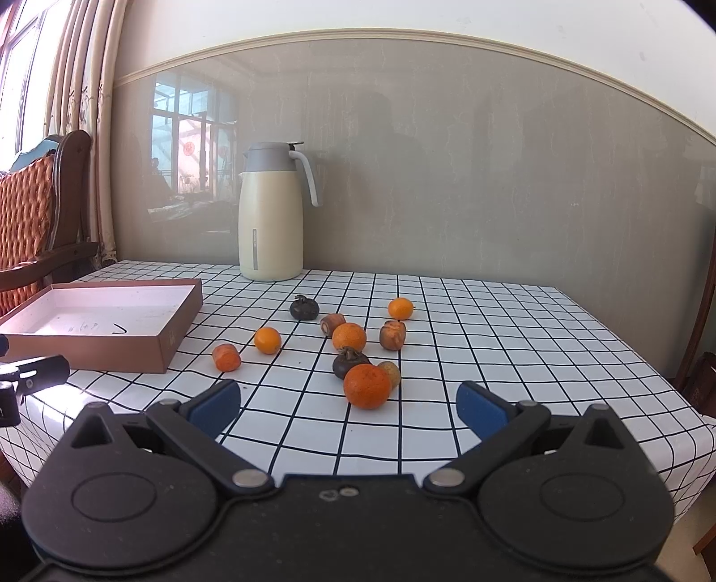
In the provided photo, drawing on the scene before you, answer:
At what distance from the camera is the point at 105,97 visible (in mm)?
619

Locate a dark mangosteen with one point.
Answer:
(350, 361)

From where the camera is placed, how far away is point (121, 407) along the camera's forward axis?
258mm

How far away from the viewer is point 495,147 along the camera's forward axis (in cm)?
61.7

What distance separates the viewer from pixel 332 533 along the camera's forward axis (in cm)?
4.3

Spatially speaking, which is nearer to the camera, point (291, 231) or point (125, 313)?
point (125, 313)

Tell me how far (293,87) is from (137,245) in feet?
1.97

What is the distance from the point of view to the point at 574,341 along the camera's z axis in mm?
421

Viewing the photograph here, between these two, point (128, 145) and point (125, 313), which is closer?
point (125, 313)

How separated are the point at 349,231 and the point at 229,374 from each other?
469mm

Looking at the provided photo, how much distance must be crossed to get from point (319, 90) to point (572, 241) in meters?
0.67

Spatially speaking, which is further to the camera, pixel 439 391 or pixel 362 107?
pixel 362 107

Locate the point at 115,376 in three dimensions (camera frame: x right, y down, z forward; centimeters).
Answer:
(-26.5, 8.2, 30.4)

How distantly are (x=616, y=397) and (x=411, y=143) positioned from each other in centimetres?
60.1

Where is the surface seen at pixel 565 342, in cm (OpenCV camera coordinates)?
(32.0, 5.7, 42.1)

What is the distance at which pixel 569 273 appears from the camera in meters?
0.68

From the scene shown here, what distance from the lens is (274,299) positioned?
0.56 metres

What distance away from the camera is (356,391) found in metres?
0.29
